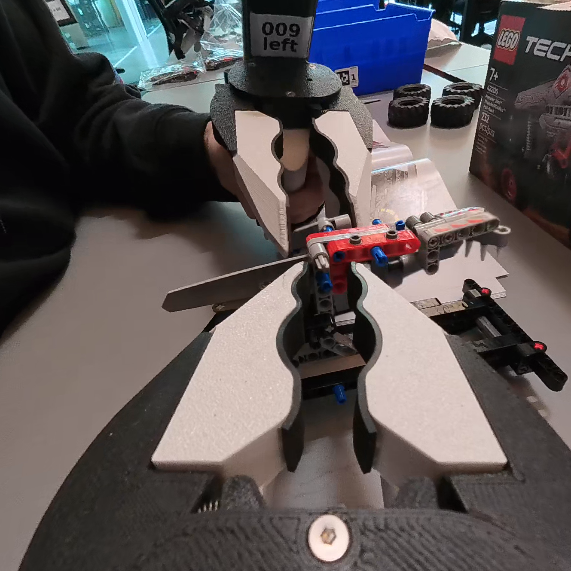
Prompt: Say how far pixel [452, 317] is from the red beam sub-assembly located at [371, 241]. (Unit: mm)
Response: 82

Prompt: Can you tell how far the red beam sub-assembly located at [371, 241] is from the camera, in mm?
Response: 143

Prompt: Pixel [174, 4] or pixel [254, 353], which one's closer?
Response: pixel [254, 353]

